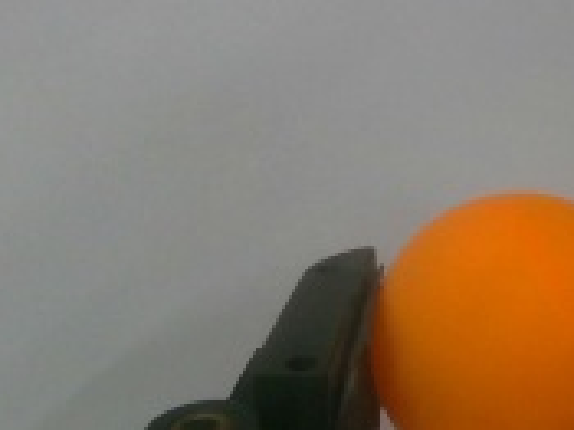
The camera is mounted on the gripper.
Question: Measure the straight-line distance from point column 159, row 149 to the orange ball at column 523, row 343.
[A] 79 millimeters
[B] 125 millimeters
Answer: B

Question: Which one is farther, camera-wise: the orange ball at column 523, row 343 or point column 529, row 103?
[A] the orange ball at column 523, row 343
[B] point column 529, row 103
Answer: B

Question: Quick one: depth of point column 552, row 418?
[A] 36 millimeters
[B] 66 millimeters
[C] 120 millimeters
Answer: B

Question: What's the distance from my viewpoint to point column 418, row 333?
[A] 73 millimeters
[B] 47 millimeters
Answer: A

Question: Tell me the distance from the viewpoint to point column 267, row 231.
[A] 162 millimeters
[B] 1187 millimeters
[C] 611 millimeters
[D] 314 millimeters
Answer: A

